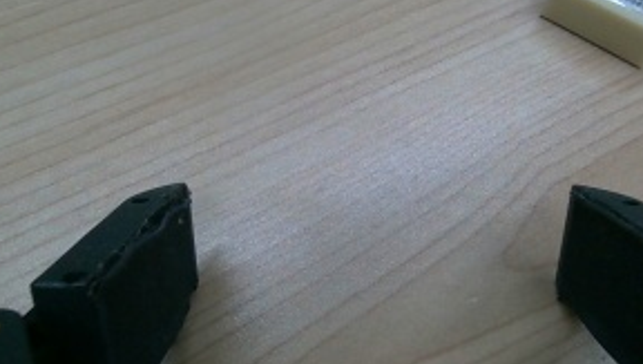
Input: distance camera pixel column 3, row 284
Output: 10.5 cm
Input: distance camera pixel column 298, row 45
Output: 13.7 cm
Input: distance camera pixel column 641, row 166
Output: 11.7 cm
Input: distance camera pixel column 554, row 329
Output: 9.8 cm
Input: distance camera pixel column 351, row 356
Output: 9.7 cm
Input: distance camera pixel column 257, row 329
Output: 9.9 cm
